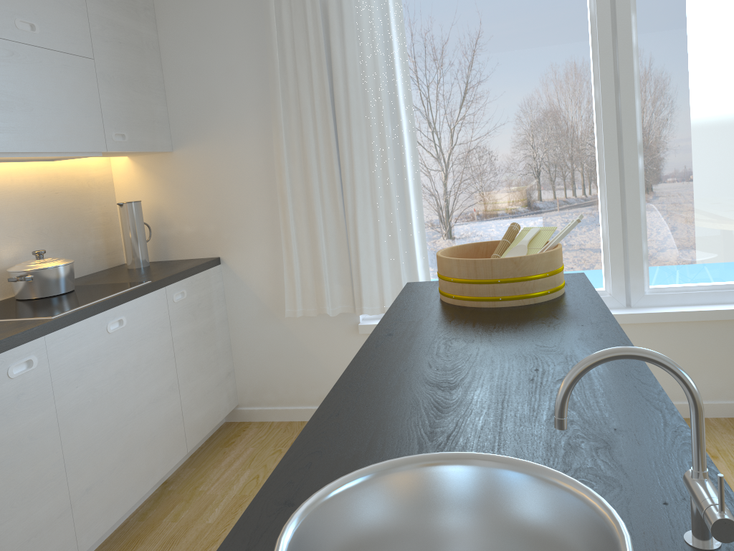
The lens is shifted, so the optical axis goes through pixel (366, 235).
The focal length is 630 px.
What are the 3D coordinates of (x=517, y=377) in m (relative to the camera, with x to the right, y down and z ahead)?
(0.29, 0.27, 1.21)

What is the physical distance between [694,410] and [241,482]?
259 centimetres

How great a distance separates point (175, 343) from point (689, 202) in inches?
100

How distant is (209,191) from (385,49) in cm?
122

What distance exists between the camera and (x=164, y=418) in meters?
2.85

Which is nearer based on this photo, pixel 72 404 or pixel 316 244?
pixel 72 404

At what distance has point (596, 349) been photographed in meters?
1.33

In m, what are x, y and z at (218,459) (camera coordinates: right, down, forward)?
(-0.74, 1.11, 3.15)

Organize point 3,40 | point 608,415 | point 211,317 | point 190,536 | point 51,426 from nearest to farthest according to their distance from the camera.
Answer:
1. point 608,415
2. point 51,426
3. point 3,40
4. point 190,536
5. point 211,317

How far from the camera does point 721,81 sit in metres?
2.97

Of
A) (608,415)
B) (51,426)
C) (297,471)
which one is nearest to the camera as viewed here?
(297,471)

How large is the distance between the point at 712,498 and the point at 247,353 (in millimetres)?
3124

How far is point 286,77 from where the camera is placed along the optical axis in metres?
3.24

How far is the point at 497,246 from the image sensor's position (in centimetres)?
211

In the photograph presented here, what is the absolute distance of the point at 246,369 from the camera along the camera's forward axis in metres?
3.57

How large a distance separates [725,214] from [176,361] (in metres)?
2.71

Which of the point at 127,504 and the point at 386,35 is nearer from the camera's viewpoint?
the point at 127,504

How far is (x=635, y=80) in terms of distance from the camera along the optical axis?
3035 millimetres

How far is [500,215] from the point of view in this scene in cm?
326

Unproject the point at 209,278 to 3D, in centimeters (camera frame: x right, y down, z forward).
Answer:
(-84, 23, 337)

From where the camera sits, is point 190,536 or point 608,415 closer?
point 608,415

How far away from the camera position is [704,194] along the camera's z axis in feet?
10.0

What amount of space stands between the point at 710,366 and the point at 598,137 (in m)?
1.23
